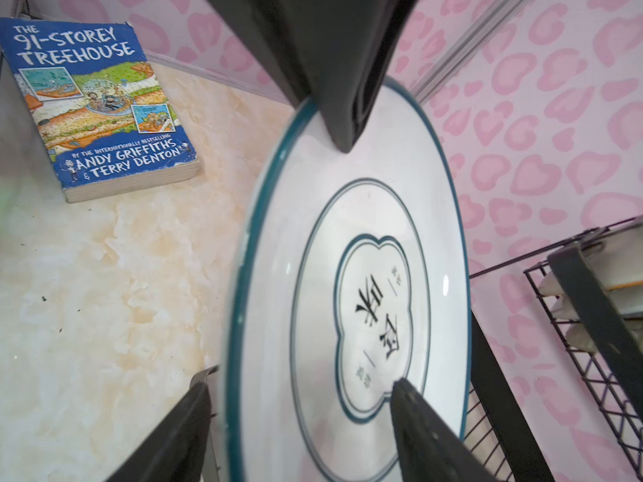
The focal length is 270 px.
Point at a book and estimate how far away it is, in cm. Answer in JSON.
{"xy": [117, 144], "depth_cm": 28.1}
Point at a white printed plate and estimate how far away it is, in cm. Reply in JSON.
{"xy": [350, 302], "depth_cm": 11.9}
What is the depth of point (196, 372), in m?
0.26
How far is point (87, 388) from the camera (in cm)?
21.5
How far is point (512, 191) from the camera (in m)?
0.54
